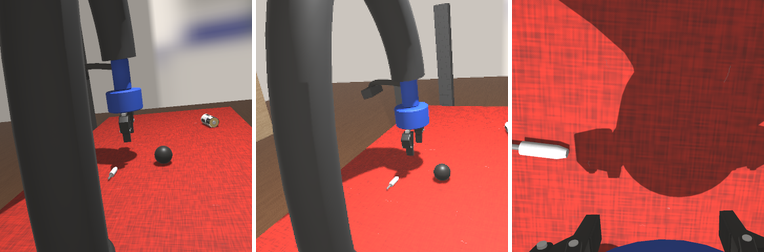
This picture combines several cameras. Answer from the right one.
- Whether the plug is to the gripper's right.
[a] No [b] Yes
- [a]
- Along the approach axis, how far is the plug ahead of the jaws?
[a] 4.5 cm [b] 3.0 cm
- [a]
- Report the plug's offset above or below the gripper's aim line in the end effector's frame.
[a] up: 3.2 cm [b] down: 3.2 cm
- [a]
